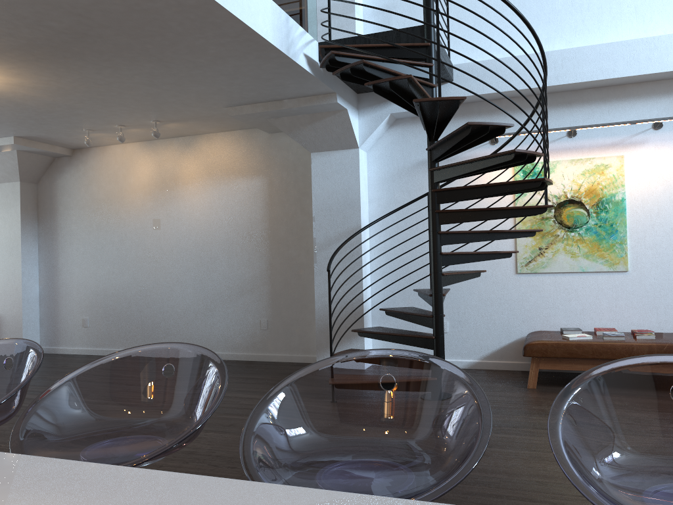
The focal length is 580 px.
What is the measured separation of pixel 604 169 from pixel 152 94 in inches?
186

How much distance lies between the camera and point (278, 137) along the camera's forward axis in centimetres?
740

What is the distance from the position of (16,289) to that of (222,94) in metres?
4.84

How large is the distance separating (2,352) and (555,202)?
561 cm

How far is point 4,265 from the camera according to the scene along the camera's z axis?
860 cm

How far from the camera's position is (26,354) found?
6.04 ft

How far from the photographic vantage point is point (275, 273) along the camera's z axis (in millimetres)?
7403

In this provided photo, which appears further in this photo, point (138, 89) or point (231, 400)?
point (138, 89)

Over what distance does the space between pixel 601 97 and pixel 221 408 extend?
4912mm

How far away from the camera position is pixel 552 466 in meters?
3.43

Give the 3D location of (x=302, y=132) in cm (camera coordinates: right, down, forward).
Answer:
(-39, -138, 672)

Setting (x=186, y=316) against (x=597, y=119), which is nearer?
(x=597, y=119)

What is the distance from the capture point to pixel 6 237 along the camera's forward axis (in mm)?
8589

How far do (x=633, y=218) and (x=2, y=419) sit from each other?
5.97m

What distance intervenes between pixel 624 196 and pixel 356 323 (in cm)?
315

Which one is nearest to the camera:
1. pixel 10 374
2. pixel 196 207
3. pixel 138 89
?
pixel 10 374

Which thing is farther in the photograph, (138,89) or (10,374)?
(138,89)

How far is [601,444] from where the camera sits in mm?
1197

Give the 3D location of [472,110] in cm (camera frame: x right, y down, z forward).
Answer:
(153, -160, 657)

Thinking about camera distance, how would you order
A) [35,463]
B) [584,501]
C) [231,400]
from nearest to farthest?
[35,463]
[584,501]
[231,400]

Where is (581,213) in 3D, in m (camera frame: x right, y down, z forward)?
(2.59, -0.41, 6.15)

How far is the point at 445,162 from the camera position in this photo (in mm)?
6667

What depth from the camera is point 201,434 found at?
429 cm
